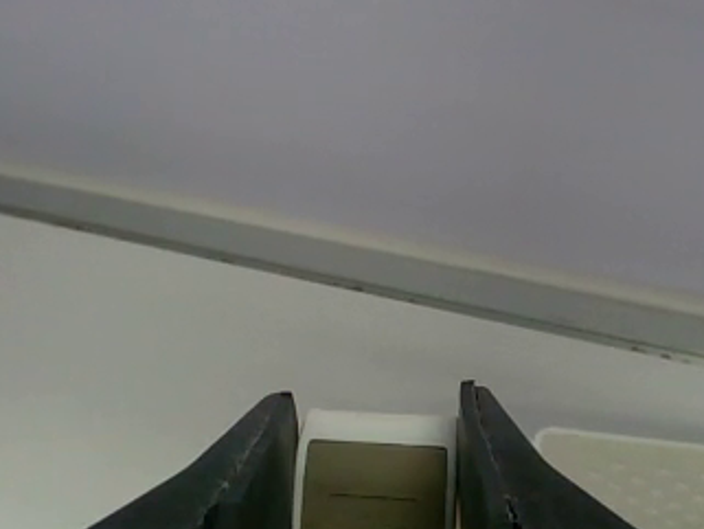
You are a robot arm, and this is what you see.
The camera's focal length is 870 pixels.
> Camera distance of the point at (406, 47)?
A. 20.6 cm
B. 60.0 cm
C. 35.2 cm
C
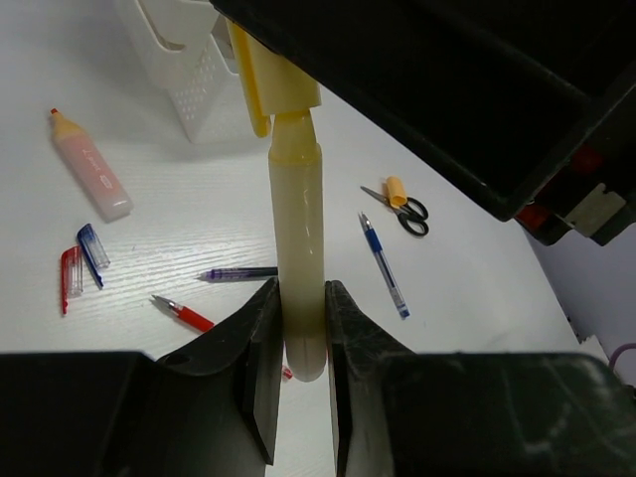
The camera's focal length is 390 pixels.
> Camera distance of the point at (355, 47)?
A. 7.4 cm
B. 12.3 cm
A
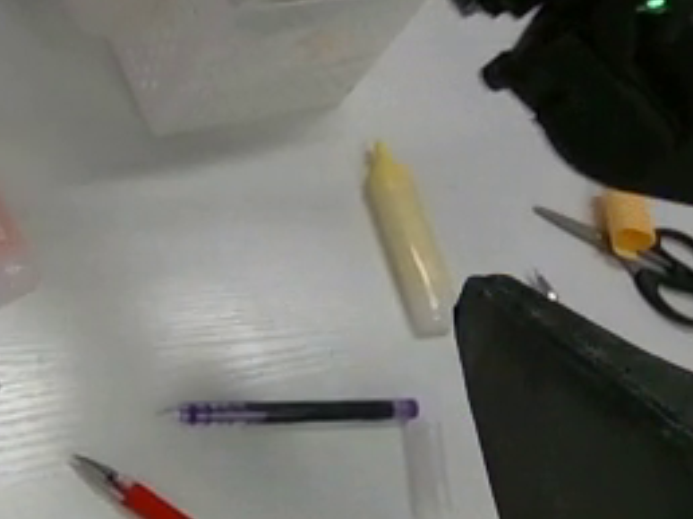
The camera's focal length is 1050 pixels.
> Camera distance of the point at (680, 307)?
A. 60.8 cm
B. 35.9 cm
A
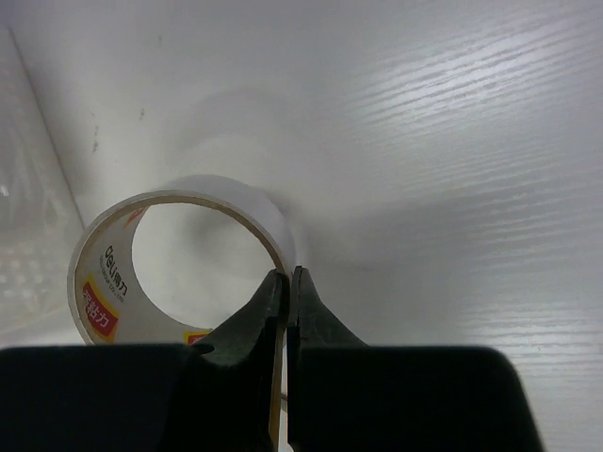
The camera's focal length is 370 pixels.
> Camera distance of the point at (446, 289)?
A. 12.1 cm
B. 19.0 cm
B
